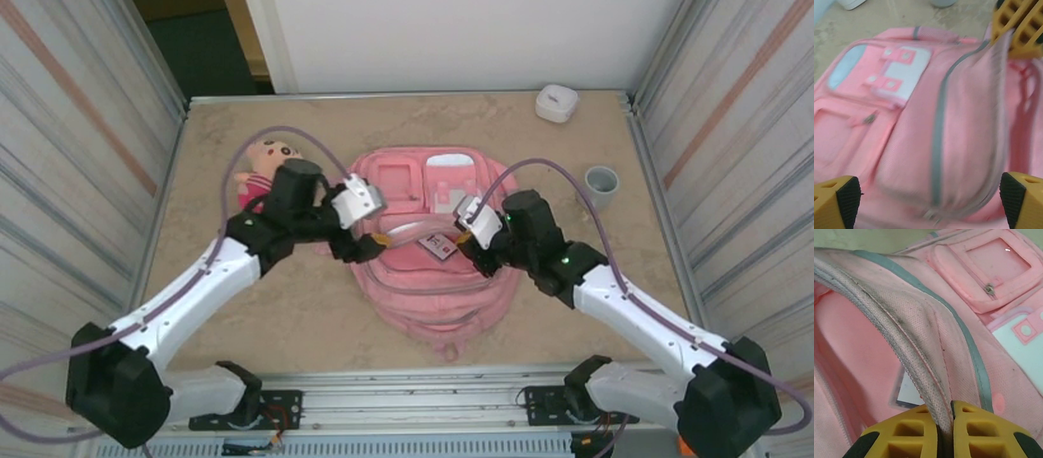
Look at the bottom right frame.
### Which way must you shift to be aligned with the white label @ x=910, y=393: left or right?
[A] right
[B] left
B

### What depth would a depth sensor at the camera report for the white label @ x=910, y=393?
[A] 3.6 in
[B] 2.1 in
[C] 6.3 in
C

